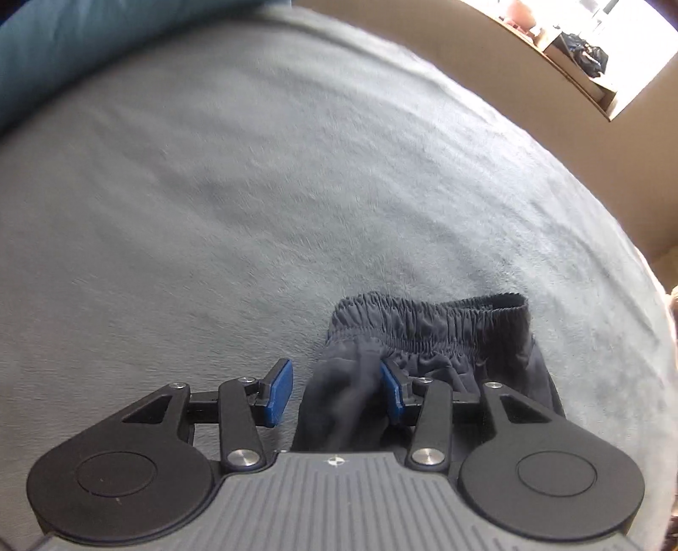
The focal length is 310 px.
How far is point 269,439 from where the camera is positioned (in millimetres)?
144

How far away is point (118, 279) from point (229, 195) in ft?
0.34

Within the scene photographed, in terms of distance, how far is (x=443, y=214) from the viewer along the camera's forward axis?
28.1 centimetres

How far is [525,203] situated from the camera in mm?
347

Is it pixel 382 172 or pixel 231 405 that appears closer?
pixel 231 405

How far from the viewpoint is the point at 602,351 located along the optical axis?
276 mm

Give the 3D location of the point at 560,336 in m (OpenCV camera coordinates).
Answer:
(0.226, 0.045, 0.261)

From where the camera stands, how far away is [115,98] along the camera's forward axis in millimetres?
245

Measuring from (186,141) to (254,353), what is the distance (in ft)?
0.66

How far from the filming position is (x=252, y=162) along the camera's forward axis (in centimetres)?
24.7

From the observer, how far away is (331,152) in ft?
0.91

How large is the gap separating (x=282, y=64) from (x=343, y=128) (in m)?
0.16

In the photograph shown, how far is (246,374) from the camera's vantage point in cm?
17.3

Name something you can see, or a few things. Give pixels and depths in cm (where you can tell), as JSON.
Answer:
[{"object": "blue pillow", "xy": [64, 47]}, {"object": "grey-blue blanket", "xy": [254, 191], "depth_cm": 23.3}, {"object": "trousers", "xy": [339, 407], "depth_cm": 13.0}, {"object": "elastic waistband", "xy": [428, 318], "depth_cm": 17.0}]

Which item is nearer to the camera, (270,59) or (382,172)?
(382,172)

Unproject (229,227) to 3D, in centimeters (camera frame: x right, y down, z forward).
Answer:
(-7.5, -4.5, 21.2)

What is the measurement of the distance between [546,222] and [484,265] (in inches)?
6.99

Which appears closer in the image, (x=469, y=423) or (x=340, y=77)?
(x=469, y=423)
